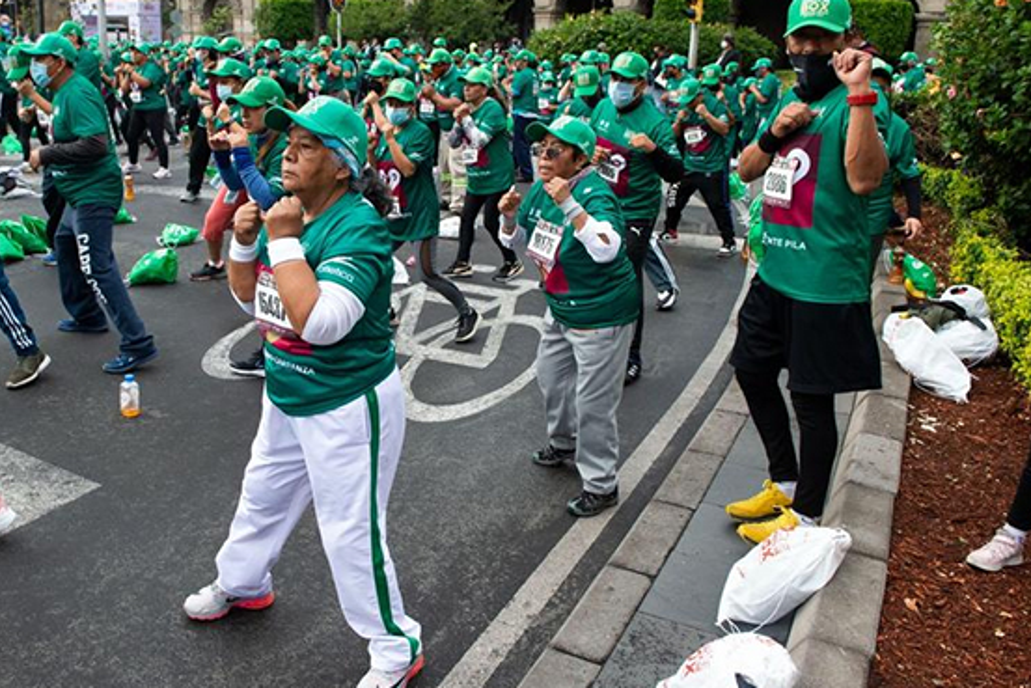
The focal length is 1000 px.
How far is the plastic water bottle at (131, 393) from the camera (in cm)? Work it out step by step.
Endpoints: (129, 373), (131, 418)
Actual size ≈ 27.3 cm
Size in the image = sqrt((131 - 129)^2 + (418 - 373)^2) = 45 px
Depth = focal length * actual size / size in the image = 1000 * 27.3 / 45 = 606.7 cm
